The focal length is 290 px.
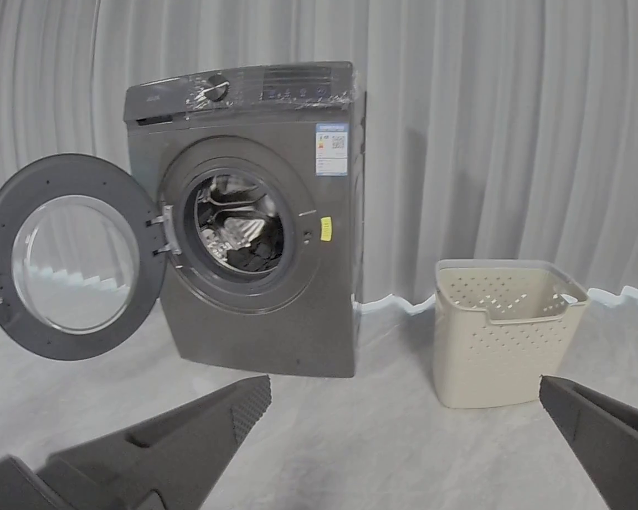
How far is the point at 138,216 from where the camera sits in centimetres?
66.8

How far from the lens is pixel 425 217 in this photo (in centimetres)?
99.9

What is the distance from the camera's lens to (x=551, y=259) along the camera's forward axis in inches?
36.58

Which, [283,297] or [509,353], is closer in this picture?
[509,353]

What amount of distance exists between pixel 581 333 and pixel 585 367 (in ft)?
0.709

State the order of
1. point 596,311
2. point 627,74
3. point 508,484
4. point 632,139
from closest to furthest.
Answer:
point 508,484, point 627,74, point 632,139, point 596,311

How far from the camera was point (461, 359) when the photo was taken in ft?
1.959

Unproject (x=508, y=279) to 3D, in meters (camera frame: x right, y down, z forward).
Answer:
(0.550, 0.081, 0.727)

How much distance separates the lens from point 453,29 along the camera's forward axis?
2.362 feet

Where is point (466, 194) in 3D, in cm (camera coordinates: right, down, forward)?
(52.9, -22.2, 94.5)

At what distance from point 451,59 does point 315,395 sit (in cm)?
115.0

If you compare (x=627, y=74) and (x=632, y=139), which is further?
(x=632, y=139)

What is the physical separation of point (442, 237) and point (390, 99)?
0.558 m

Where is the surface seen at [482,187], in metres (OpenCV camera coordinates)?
(0.578, -0.243, 0.904)

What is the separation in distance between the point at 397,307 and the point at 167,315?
0.847 meters

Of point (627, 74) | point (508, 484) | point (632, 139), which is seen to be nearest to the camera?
point (508, 484)

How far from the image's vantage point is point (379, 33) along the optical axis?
30.34 inches

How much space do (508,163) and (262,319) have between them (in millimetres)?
971

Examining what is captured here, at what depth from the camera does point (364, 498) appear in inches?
20.16

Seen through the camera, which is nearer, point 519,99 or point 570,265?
point 519,99

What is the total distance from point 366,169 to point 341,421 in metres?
0.799

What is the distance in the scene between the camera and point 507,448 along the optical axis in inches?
20.85

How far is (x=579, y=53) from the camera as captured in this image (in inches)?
23.66
